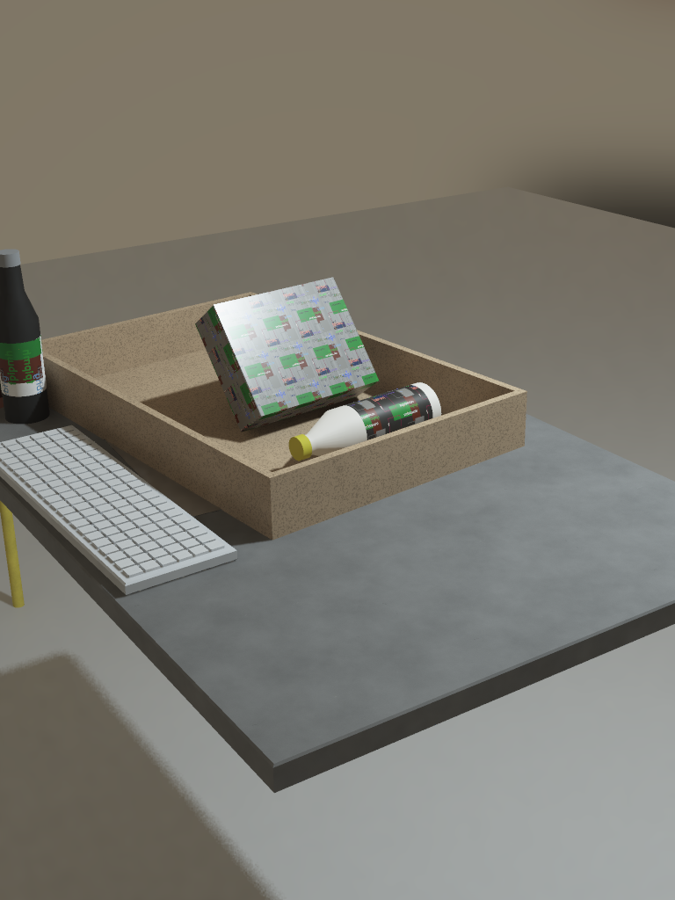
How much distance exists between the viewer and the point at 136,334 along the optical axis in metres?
1.863

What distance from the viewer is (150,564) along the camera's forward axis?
1.275 m

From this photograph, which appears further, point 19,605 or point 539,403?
point 539,403

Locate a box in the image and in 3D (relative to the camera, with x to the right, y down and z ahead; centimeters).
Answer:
[286, 352], at (-6.8, -12.9, 163.8)

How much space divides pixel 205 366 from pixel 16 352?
328 millimetres

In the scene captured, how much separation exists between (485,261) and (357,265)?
0.634m

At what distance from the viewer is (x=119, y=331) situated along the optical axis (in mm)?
1843

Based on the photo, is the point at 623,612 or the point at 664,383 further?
the point at 664,383

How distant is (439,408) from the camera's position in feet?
5.213

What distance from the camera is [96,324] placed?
5240 mm

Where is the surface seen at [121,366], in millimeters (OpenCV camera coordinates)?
(-325, -126, 1863)

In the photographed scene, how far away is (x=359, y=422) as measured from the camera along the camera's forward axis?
1516 millimetres

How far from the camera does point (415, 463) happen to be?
57.73 inches

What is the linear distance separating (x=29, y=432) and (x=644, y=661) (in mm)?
1698

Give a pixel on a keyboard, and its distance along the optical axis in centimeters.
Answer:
[109, 511], 139.2 centimeters

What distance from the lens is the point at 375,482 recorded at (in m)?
1.434

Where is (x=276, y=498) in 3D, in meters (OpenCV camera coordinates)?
(-0.066, 0.053, 1.343)

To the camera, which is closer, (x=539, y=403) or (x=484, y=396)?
(x=484, y=396)

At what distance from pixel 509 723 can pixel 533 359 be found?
2.360 m
